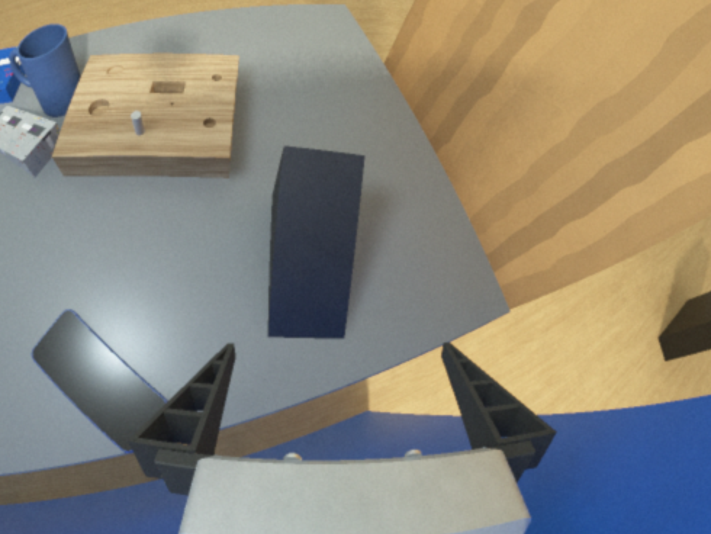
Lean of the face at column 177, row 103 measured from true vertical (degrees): 90
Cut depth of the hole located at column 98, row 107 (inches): 0.5
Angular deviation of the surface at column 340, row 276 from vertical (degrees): 59
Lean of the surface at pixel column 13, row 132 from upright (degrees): 75
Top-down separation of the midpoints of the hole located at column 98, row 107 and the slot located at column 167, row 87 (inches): 3.3
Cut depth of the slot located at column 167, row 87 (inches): 0.8
